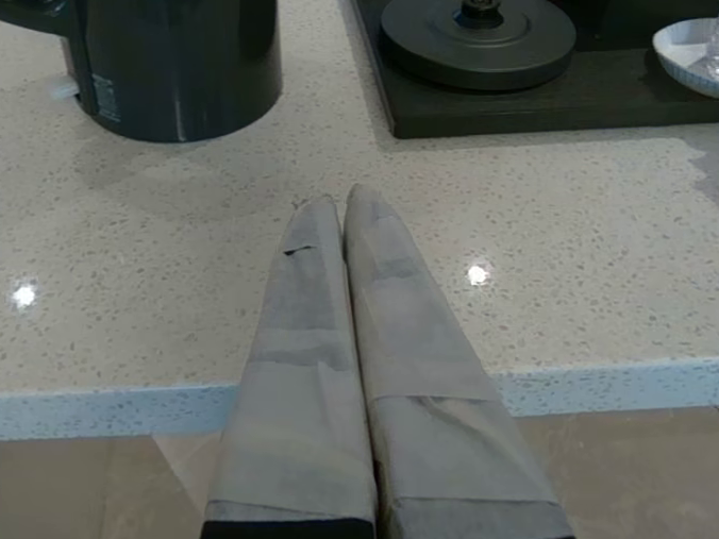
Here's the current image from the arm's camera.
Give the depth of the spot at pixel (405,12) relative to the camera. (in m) roughly 0.514 m
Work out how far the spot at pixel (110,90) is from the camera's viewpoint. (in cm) roughly 38.8 cm
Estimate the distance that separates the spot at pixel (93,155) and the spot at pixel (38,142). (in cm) roughly 4.1 cm
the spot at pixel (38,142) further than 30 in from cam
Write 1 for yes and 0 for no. 0
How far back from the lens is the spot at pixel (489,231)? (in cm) roughly 39.1 cm
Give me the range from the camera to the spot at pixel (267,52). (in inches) roughly 16.6 in
